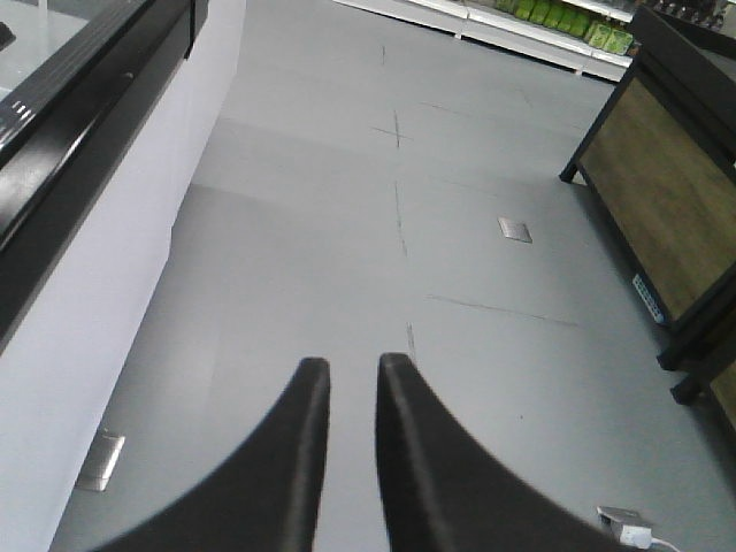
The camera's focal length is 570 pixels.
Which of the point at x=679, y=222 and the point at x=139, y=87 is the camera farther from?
the point at x=679, y=222
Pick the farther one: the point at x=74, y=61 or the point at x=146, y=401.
the point at x=146, y=401
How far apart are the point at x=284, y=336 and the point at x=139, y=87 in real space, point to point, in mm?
951 mm
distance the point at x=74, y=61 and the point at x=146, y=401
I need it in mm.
854 mm
